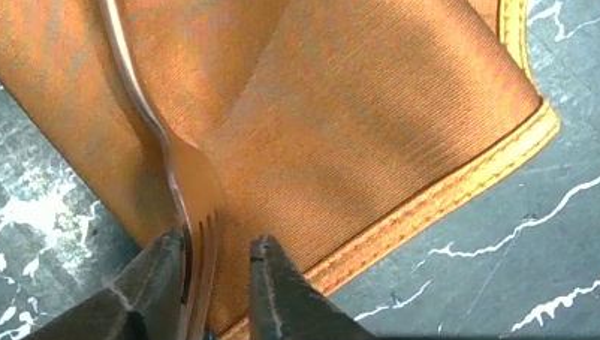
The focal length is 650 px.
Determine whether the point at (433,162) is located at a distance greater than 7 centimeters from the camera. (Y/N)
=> Y
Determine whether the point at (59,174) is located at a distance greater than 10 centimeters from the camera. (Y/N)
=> Y
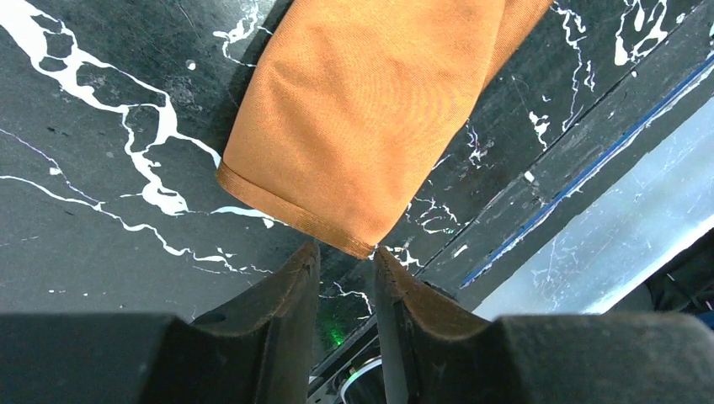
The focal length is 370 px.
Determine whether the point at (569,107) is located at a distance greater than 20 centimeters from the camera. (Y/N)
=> Y
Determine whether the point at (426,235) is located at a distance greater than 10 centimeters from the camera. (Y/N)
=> Y
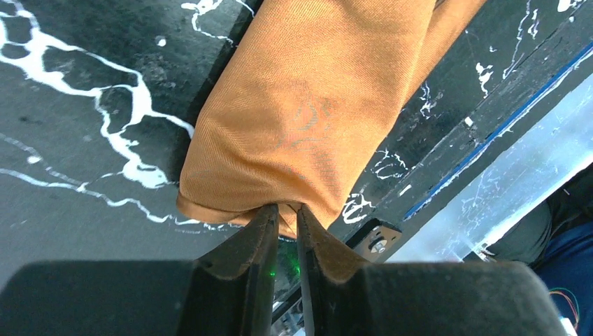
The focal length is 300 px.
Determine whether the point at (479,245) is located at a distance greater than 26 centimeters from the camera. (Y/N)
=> Y
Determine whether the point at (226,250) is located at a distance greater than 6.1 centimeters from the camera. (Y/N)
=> Y
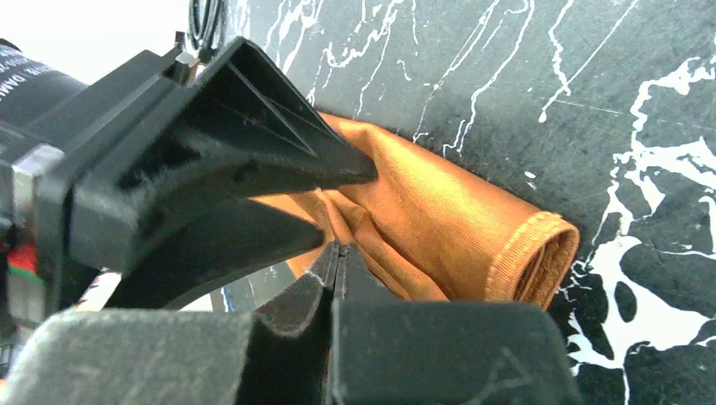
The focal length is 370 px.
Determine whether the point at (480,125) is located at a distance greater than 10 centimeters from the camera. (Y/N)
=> Y
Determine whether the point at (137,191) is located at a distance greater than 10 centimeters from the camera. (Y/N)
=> N
